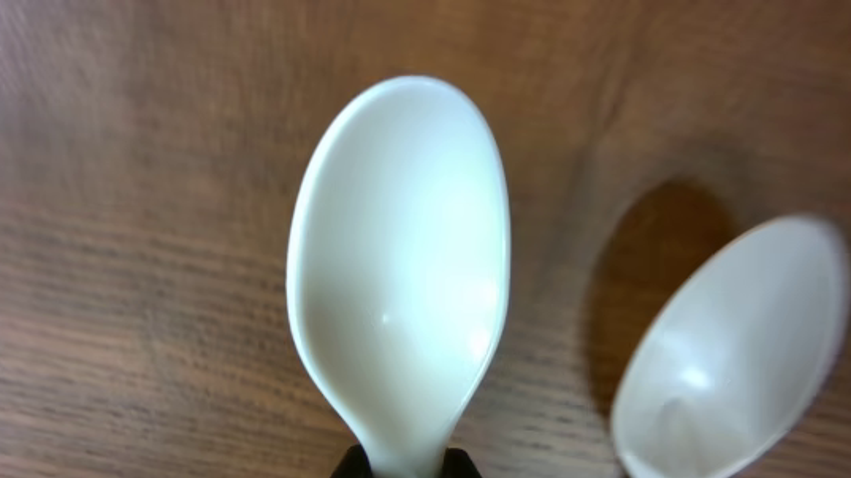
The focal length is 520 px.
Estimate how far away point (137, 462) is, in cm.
11.6
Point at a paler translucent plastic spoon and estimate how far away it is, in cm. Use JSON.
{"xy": [729, 372], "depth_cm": 9.7}
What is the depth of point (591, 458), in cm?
11.6
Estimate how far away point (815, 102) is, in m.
0.09
